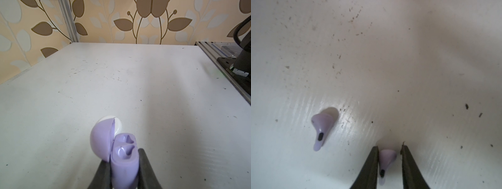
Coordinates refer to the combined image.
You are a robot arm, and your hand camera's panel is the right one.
### dist the point at x=397, y=95 to the point at x=491, y=12 in millimeters? Reply in plain English.
Somewhere around 107 mm.

### distance camera the desk @ x=431, y=65
Report lengths in millimeters. Reply in plain English.
Roughly 87 mm.

### Give the depth of the point at x=289, y=109 relative to the camera. Report lengths in millimeters. Reply in plain English.
The depth is 99 mm.

### What's the distance to the point at x=373, y=178 from the camera position in millimeters? Reply in plain English.
About 82 mm from the camera.

### Report the depth value at the point at x=470, y=47. Report lengths in millimeters. Reply in plain English.
That's 83 mm.

### how far away is the point at x=373, y=178 from the desk @ x=431, y=65
Report lengths in millimeters. Reply in plain English.
About 97 mm, straight-line.

### what is distance between the point at x=470, y=47 and the point at x=352, y=133
Report lengths in millimeters. Reply in plain English.
The distance is about 128 mm.

